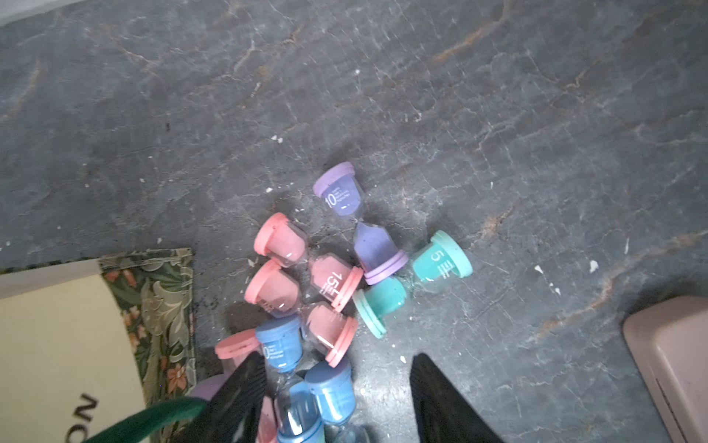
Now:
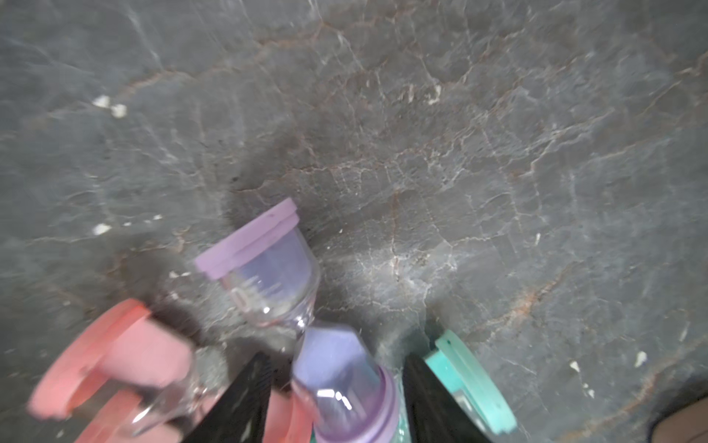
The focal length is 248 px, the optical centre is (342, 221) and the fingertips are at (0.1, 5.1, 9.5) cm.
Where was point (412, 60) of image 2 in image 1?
[405, 103]
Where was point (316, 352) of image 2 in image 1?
[364, 237]
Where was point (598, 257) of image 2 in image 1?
[537, 194]
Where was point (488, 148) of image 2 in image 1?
[451, 138]
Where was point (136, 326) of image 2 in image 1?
[284, 224]
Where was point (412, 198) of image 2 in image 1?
[412, 167]
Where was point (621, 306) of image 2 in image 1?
[565, 227]
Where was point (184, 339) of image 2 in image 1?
[301, 238]
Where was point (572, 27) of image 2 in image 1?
[489, 76]
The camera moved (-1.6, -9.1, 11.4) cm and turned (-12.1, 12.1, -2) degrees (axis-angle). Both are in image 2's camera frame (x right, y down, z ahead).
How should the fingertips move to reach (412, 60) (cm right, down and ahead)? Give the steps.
Same point in image 1: (405, 103)
Lens distortion: small
With the camera's turn undone = (405, 103) rotated by (12.1, -12.1, 2) degrees = (361, 38)
Parallax in x = 361 - 412 = -51 px
Pixels from centre = 361 - 342 = 19 px
Depth = (focal length · move right - pixels from centre · move ahead) / parallax = (248 · (-1.6) - 19 · 11.4) / (-51) = (-396.8 - 216.6) / (-51) = -613.4 / (-51) = 12.0 cm
Right of the camera ≈ 3.4 cm
Down from the camera ≈ -7.3 cm
Offset = (right, down, depth) - fingertips = (3.4, -7.3, 12.0) - (0.1, 5.1, 9.5) = (3.3, -12.4, 2.5) cm
Between the fingers? no
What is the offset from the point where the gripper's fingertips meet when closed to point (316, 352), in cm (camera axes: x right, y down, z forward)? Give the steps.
Same point in image 1: (364, 237)
Lens distortion: small
With the camera's turn undone = (364, 237) rotated by (12.1, -12.1, 2) degrees = (312, 184)
Parallax in y = 184 - 352 = -168 px
Pixels from centre = 184 - 221 = -37 px
Depth = (focal length · move down - pixels from centre · move ahead) / parallax = (248 · (-9.1) - (-37) · 11.4) / (-168) = (-2256.8 - (-421.8)) / (-168) = -1835 / (-168) = 10.9 cm
Right of the camera ≈ -1.2 cm
Down from the camera ≈ 5.4 cm
Offset = (right, down, depth) - fingertips = (-1.2, 5.4, 10.9) - (0.1, 5.1, 9.5) = (-1.3, 0.3, 1.4) cm
Between the fingers? maybe
